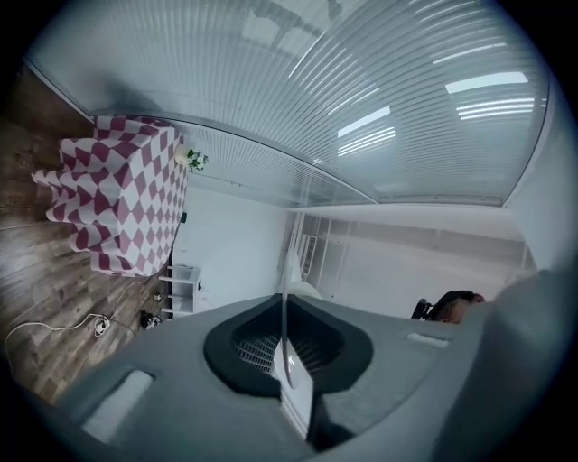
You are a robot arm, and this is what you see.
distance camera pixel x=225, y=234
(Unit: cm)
285.2 cm

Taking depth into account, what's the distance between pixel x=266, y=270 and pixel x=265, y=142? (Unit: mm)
3161 mm

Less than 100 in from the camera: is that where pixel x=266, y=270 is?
nope

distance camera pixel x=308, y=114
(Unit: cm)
42.3 cm

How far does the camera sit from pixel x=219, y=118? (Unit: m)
0.489 m

